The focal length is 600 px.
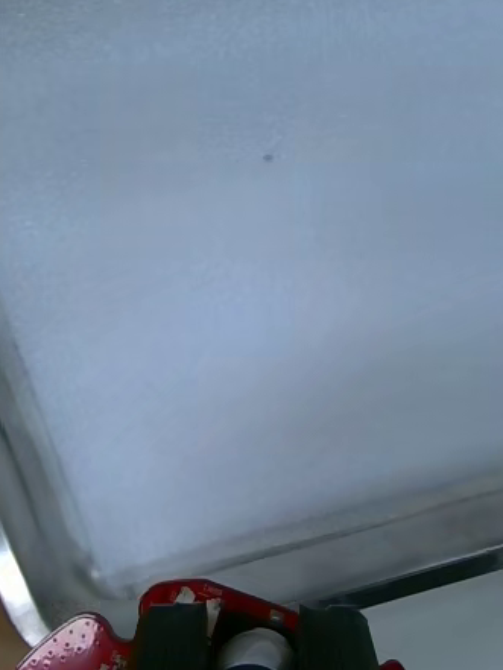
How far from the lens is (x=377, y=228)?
0.21 meters

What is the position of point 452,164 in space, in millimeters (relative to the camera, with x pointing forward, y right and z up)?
(205, 69, 58)

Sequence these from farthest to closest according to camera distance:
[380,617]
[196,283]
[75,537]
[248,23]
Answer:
[380,617]
[75,537]
[196,283]
[248,23]

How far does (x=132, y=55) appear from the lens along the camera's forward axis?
0.18 meters

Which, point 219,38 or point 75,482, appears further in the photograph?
point 75,482

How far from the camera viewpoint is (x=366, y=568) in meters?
0.23

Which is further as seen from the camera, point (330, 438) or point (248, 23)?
point (330, 438)

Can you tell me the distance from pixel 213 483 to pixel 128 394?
1.95 inches

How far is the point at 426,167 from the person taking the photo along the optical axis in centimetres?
20.4

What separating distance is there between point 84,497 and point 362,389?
0.368ft

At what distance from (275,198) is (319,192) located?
0.01 meters

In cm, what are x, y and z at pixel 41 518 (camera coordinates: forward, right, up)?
(21.7, -7.7, -6.7)

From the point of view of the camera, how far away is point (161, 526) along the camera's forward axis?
23.2 cm

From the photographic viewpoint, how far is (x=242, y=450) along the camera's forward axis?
0.23 metres

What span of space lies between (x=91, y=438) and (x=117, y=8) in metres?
0.14

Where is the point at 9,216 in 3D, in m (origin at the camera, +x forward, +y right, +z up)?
(0.188, -0.076, 0.037)

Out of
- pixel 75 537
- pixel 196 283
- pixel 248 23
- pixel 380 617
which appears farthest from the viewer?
pixel 380 617

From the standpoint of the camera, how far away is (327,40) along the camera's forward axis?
0.19 metres

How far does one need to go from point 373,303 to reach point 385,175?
0.147 feet

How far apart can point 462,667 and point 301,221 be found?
0.789 feet

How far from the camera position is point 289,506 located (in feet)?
0.78

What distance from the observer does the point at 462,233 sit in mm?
213
